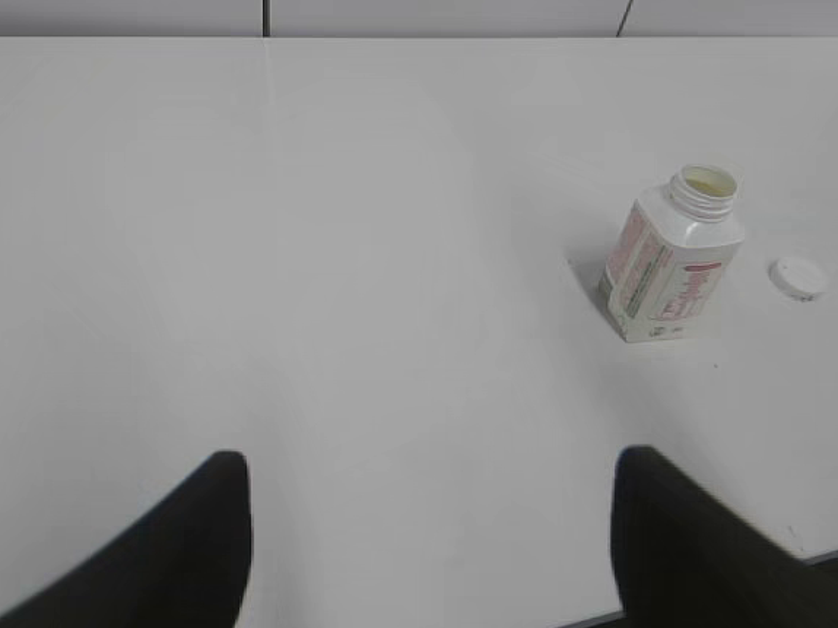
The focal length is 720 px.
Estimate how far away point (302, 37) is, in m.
0.621
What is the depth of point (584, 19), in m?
0.676
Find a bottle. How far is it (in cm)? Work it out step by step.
Position in the image: (682, 235)
Edge pixels: (624, 337), (718, 168)
Size in the image = √((718 - 624)² + (337 - 168)²) = 193 px
Actual size ≈ 10.4 cm
Distance from the camera = focal length × actual size / size in the image = 720 × 10.4 / 193 = 38.8 cm
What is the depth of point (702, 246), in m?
0.362
